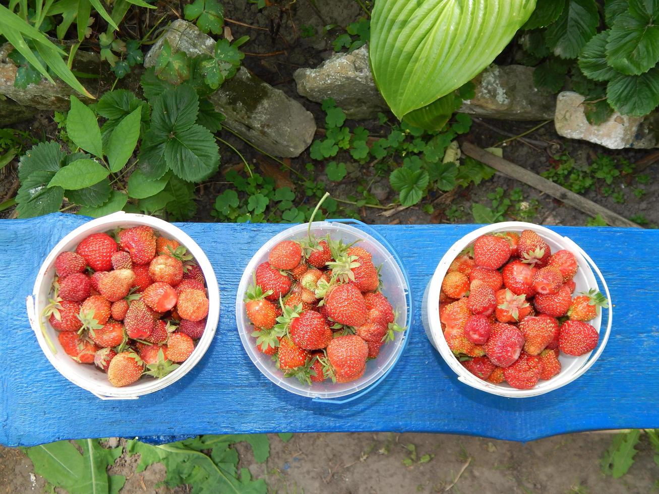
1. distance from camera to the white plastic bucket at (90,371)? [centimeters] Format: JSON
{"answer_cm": 39.3}
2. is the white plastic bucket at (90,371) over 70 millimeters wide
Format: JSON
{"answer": true}
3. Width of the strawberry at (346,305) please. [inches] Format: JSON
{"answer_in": 1.1}
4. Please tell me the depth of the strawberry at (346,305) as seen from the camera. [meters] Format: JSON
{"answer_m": 0.356}
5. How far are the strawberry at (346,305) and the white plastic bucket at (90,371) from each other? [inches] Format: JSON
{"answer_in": 7.0}
